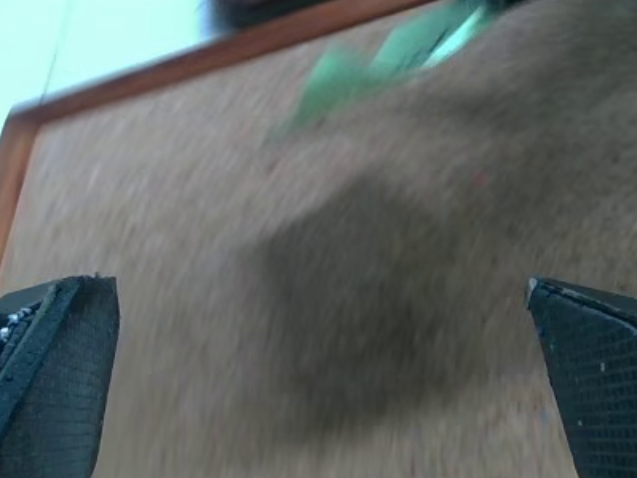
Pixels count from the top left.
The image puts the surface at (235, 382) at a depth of 6.4 in.
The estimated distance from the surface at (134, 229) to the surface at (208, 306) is 1.8 in.
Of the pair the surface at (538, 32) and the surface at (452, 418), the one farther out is the surface at (538, 32).
